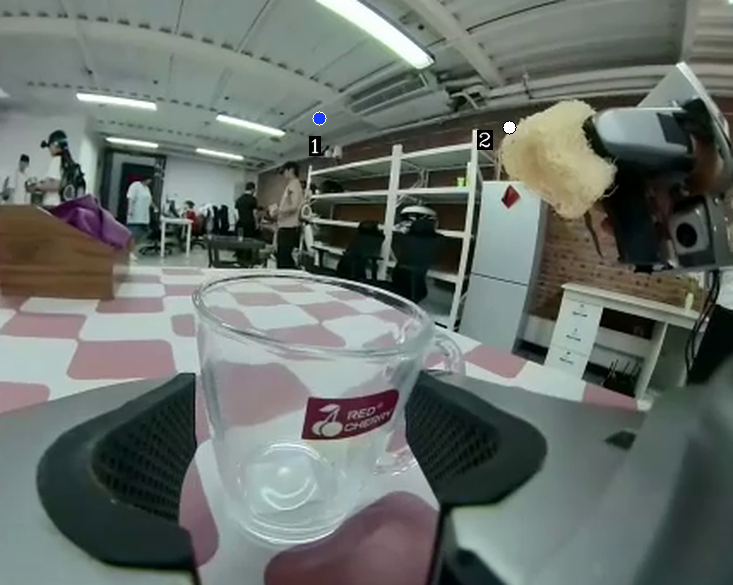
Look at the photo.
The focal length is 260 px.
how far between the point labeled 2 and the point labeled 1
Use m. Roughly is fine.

3.1

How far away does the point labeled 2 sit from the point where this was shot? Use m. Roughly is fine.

2.5

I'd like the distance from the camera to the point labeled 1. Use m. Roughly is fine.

3.9

